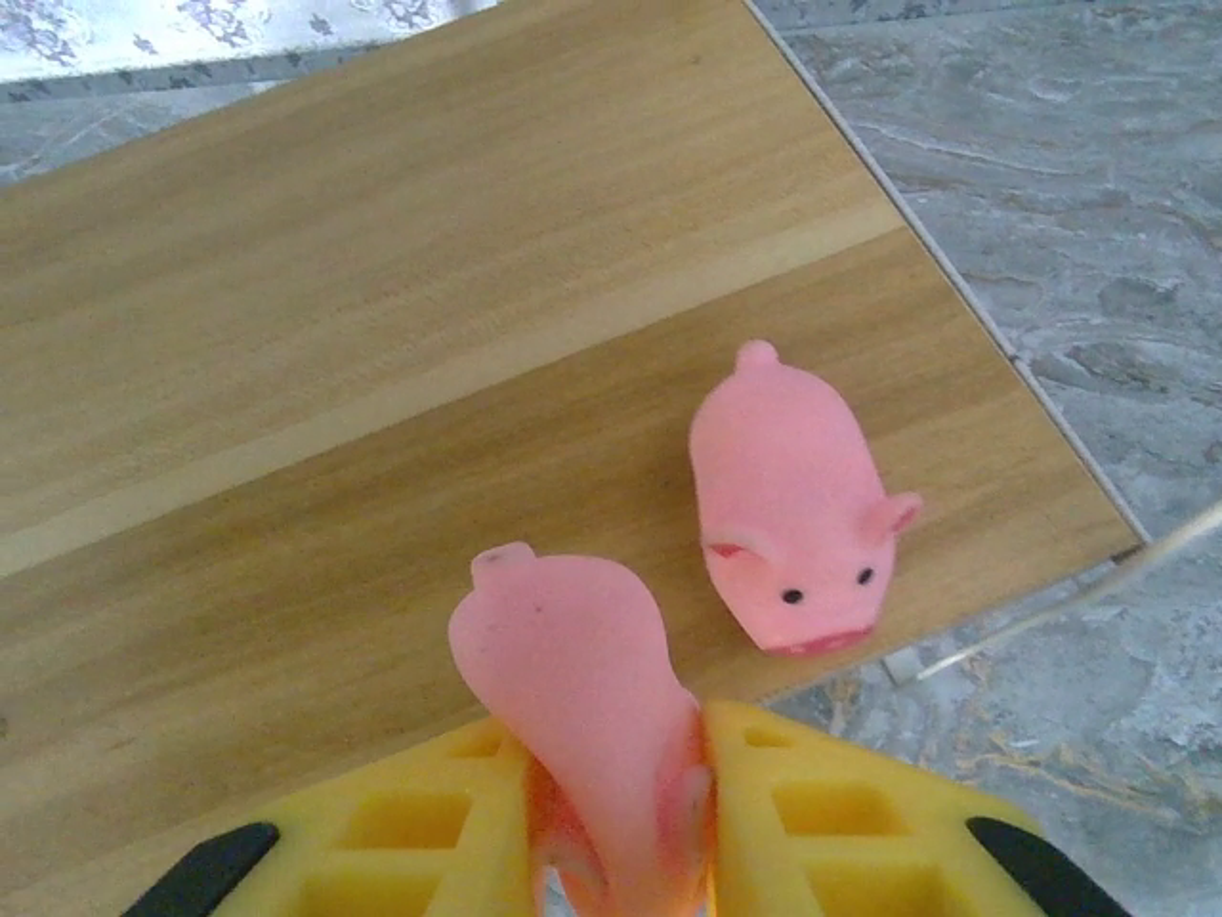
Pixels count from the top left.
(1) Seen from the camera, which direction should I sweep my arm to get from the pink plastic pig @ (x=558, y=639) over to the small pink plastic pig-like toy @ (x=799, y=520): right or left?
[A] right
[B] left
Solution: [A] right
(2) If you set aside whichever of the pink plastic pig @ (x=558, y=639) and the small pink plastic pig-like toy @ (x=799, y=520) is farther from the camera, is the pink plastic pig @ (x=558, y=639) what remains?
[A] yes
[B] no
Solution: [A] yes
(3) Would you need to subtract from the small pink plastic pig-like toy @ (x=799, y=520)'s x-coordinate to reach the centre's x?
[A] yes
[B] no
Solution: [A] yes
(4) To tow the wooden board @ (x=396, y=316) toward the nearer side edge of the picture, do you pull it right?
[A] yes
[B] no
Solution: [B] no
